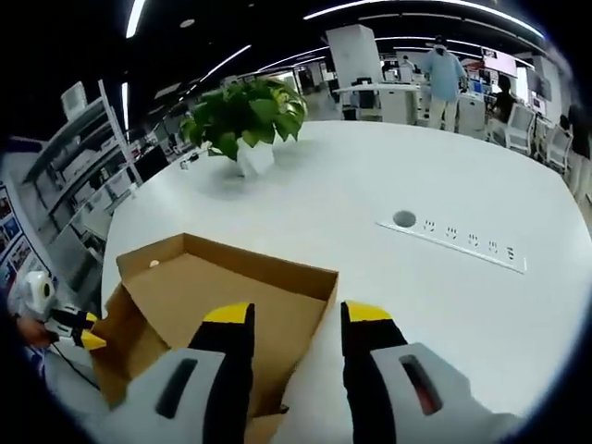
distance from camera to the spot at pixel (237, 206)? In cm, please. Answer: 45.5 cm.
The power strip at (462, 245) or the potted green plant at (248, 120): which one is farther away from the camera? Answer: The potted green plant.
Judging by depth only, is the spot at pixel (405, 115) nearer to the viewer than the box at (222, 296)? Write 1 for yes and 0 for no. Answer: 0
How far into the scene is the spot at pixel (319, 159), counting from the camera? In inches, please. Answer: 21.3 in.
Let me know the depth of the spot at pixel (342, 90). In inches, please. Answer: 111.0 in.
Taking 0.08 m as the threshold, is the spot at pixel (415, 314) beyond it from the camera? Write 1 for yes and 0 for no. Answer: 1
